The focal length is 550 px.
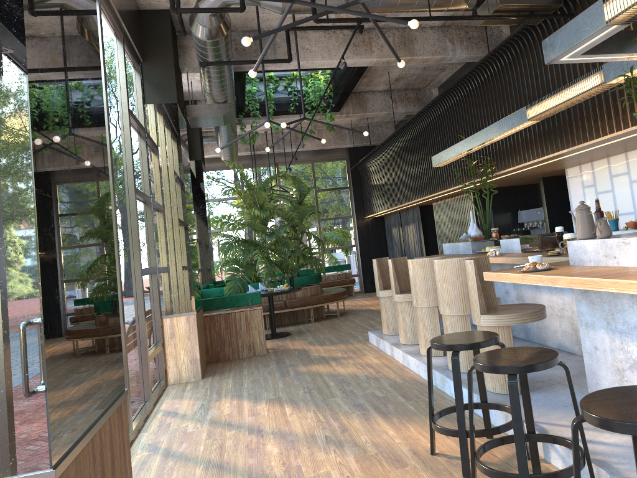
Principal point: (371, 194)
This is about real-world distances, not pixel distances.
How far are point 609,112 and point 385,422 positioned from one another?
337 cm

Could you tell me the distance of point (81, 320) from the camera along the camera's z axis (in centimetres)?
204

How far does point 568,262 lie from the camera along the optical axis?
12.0ft

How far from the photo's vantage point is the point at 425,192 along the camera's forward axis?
33.6 ft

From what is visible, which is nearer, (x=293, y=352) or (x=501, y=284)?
(x=501, y=284)

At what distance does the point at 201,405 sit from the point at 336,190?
1039cm

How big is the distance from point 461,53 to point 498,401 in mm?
5809

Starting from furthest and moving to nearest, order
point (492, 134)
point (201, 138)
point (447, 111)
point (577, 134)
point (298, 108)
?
point (201, 138) > point (298, 108) > point (447, 111) > point (492, 134) > point (577, 134)

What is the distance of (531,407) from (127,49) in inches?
212

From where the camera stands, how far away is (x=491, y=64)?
281 inches

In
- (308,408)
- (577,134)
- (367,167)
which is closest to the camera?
(308,408)

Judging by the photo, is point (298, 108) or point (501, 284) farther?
point (298, 108)

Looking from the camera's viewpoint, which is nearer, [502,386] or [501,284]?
[502,386]

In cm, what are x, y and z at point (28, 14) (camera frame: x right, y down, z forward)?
(-111, -58, 179)

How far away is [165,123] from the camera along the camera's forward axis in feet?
21.6

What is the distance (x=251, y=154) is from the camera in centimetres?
1389

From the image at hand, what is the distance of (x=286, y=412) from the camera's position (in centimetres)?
466

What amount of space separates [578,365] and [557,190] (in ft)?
14.7

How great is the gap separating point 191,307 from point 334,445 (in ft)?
10.8

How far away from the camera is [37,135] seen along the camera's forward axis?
1766 mm

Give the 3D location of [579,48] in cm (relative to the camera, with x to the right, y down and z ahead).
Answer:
(122, -85, 323)

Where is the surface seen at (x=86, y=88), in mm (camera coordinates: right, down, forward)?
(-1253, -466, 2427)

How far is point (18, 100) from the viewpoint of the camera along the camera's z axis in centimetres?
172
